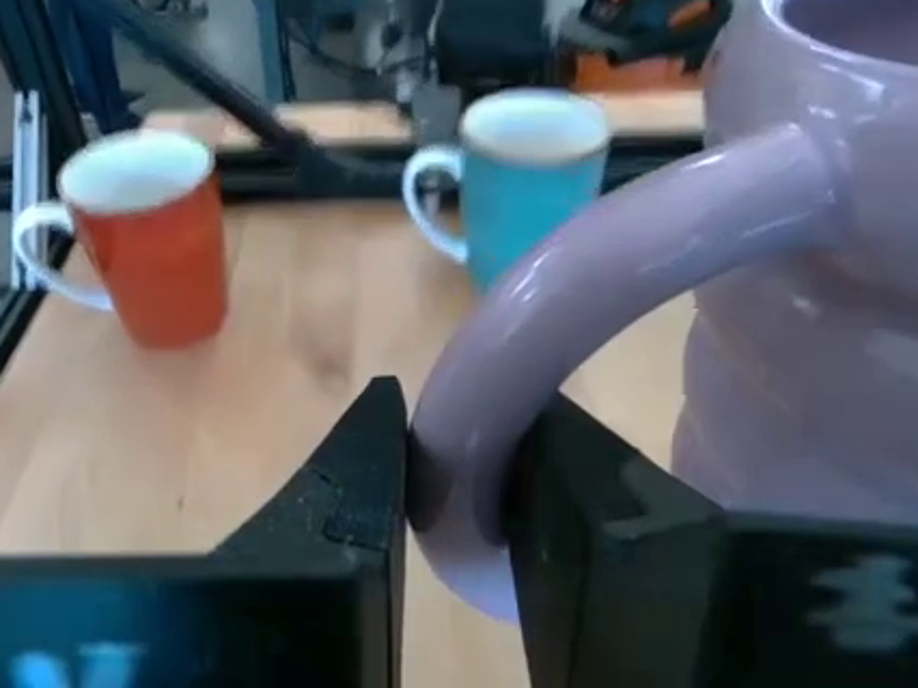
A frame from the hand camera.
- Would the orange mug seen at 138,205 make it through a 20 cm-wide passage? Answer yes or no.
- yes
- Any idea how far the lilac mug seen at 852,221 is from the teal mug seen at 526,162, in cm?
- 35.2 cm
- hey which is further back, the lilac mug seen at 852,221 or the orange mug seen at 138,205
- the orange mug
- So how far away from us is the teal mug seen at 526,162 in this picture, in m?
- 0.413 m
